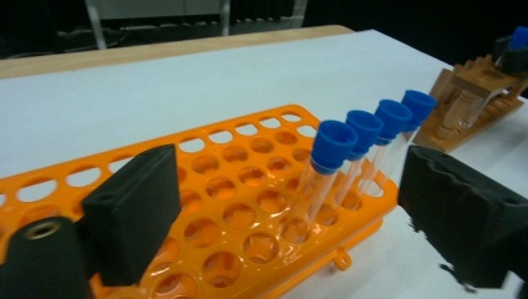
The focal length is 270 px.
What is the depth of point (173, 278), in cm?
12.8
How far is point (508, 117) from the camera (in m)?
0.39
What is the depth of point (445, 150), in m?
0.29
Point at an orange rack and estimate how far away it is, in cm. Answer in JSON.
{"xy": [224, 258], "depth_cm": 13.7}
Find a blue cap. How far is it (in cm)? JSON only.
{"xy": [365, 122], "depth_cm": 12.3}
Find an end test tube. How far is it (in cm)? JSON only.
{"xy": [303, 214], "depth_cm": 14.2}
